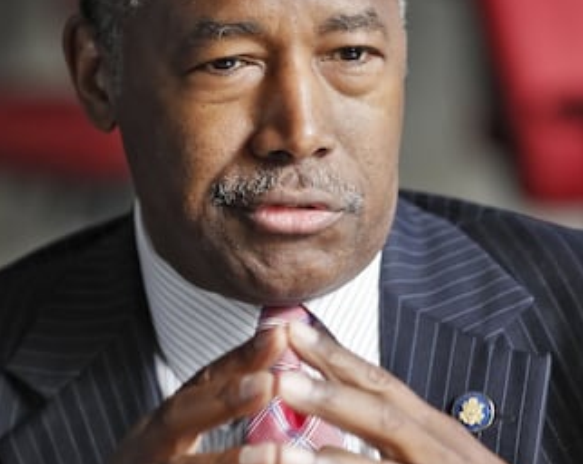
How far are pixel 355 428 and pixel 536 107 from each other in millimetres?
5136

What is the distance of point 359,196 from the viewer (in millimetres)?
2707

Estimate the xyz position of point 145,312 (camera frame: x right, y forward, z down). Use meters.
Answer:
(-0.13, 3.10, 0.07)

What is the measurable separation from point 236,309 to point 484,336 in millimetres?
210

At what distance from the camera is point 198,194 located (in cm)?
274

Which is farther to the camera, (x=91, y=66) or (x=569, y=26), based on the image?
(x=569, y=26)

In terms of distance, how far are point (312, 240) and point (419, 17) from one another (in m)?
6.33

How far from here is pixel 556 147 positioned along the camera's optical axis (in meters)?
7.23

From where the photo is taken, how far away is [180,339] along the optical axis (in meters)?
3.02

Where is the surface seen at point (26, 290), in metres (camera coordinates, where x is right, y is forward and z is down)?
(-0.24, 3.22, 0.05)

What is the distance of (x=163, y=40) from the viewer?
9.16 ft

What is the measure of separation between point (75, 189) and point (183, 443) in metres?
6.88

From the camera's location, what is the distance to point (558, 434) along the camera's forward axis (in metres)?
2.82

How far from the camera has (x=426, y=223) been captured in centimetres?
319

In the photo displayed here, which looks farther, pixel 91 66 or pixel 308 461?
pixel 91 66

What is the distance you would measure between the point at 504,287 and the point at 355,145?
1.06 ft

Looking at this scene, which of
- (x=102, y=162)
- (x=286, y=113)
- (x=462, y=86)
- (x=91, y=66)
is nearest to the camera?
(x=286, y=113)

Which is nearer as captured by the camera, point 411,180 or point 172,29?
point 172,29

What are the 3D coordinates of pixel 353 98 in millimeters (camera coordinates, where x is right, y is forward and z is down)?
(49, 2731, -104)

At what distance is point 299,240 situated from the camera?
8.82 ft

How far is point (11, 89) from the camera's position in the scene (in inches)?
355

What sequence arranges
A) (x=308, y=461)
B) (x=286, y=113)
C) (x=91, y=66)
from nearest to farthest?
(x=308, y=461), (x=286, y=113), (x=91, y=66)

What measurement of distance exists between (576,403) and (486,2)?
15.9 ft
